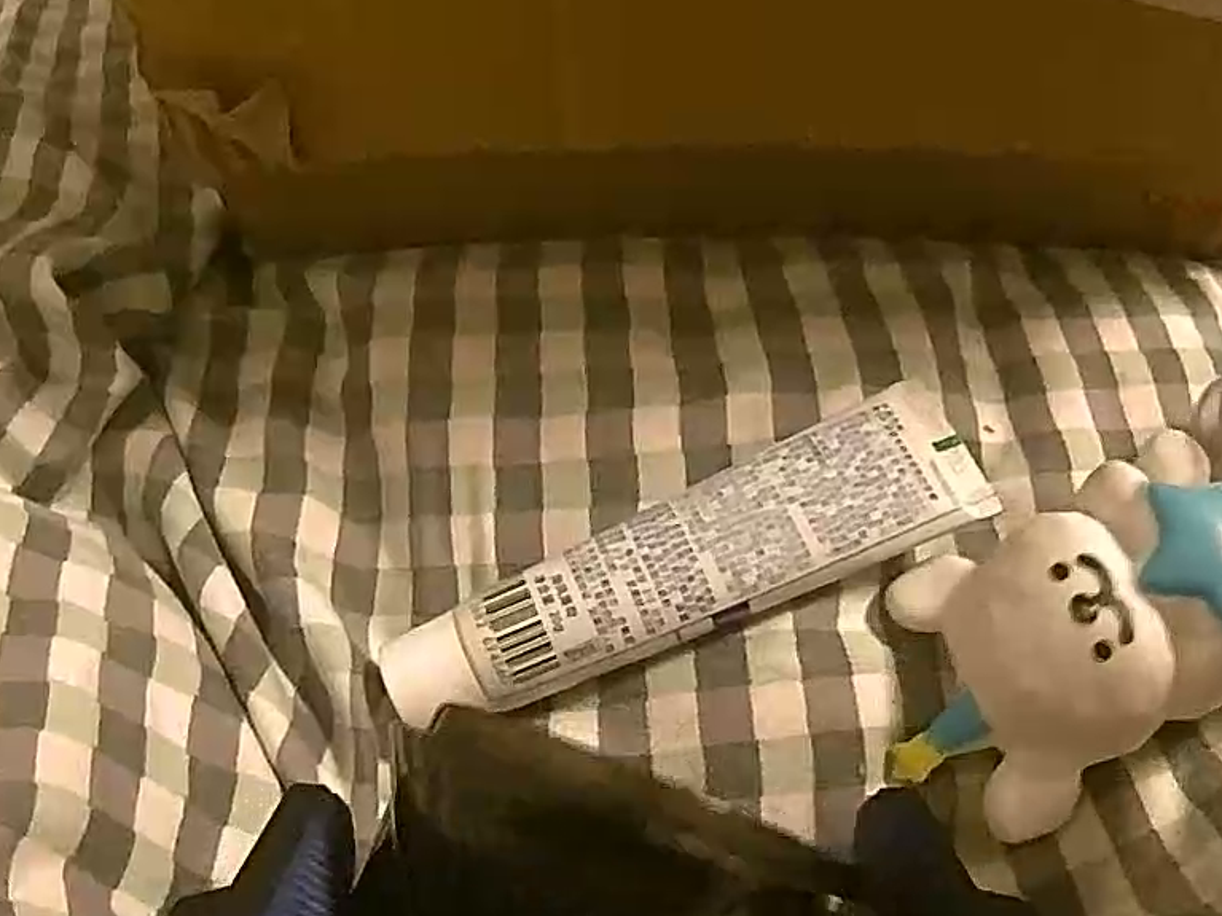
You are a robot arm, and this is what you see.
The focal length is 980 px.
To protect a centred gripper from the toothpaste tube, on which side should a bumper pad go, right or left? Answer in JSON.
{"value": "right"}

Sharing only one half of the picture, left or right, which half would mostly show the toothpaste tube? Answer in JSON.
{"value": "right"}

